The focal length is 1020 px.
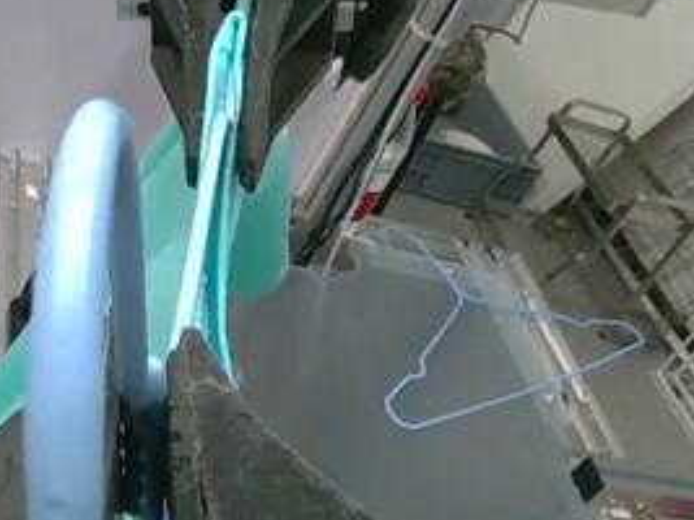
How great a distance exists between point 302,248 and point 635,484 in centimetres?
35.2

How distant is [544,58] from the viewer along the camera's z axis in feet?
10.678

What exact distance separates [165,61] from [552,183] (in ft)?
9.273

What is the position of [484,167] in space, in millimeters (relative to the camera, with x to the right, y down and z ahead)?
(372, -260, 2944)

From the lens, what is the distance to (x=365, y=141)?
3.035ft

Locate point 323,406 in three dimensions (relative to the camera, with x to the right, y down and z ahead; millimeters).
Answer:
(-21, 117, 836)

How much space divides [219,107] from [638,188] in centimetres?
270.2

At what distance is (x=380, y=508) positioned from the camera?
78.3 centimetres

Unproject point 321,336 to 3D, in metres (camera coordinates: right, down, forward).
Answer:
(-0.025, 0.066, 0.904)

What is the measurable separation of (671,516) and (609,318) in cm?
191.6

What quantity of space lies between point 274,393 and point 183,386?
711mm

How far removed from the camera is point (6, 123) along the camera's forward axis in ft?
2.791

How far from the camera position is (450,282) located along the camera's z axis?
1077 mm

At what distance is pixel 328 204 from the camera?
3.145 feet

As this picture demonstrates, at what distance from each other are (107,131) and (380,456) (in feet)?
2.488

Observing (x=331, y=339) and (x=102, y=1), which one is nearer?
(x=102, y=1)

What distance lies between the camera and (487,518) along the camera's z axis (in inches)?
32.82

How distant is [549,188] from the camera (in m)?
3.062

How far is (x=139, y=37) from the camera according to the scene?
2.728 ft
